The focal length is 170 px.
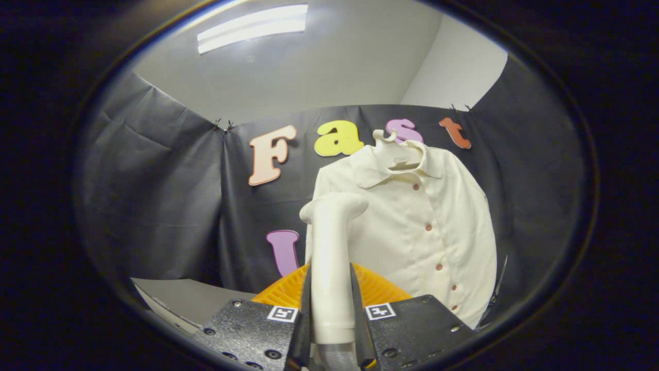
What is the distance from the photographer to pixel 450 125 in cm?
83.6

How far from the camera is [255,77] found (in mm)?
1366

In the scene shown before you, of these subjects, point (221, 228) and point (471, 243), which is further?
point (221, 228)

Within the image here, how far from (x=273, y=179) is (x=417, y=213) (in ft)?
2.01

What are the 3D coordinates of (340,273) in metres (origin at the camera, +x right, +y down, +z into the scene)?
(0.004, 0.066, 0.107)

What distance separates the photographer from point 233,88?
141.0 centimetres

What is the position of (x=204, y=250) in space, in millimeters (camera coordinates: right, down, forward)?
(-518, 264, 486)

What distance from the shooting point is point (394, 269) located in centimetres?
26.1

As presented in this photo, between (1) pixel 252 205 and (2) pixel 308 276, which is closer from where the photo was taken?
(2) pixel 308 276

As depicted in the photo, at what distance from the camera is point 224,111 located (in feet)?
5.51

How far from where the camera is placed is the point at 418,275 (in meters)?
0.25

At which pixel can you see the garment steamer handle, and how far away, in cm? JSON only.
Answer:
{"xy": [330, 267], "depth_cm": 11.1}

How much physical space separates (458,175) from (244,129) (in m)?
1.11

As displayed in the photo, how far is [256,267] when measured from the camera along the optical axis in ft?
1.95

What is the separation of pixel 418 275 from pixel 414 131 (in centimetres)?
85.0

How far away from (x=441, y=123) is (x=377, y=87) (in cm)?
156.4

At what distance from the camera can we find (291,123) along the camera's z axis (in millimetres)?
871

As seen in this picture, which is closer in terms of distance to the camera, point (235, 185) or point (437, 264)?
point (437, 264)
